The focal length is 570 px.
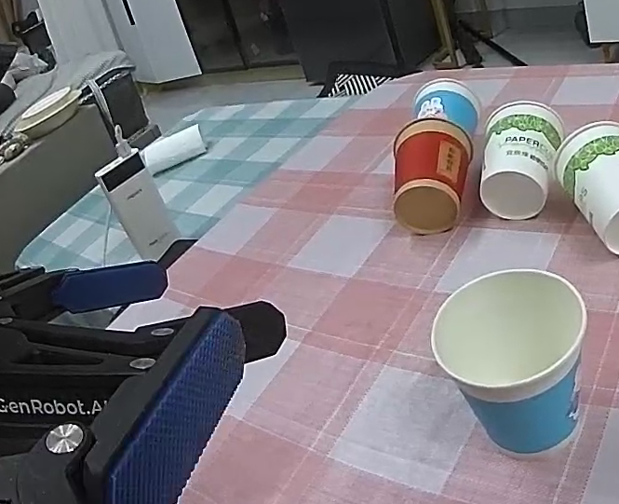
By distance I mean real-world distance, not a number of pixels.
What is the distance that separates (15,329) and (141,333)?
0.128 feet

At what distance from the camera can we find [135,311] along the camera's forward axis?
54.9 centimetres

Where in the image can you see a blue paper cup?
(519, 377)

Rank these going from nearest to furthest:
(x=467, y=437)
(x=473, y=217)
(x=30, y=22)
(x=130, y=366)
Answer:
(x=130, y=366), (x=467, y=437), (x=473, y=217), (x=30, y=22)

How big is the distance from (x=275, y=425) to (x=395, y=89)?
54.4cm

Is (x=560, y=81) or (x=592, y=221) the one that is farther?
(x=560, y=81)

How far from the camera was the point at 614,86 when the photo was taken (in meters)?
0.558

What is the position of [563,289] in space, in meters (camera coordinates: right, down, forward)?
(0.120, 0.020, 0.255)

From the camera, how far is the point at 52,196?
1189mm

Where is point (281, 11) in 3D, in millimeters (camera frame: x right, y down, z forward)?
(-161, -1031, 2363)

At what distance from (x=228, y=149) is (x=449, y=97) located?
2.001 feet

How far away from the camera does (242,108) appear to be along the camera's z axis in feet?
4.100

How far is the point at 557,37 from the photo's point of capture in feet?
6.263

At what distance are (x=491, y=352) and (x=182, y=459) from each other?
21.9cm

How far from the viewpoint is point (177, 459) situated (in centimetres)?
9.7

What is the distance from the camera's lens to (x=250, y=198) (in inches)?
25.68

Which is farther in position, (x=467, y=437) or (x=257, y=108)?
(x=257, y=108)

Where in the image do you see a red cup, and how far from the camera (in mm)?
(429,172), 451 mm

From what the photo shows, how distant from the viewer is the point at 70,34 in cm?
293.6
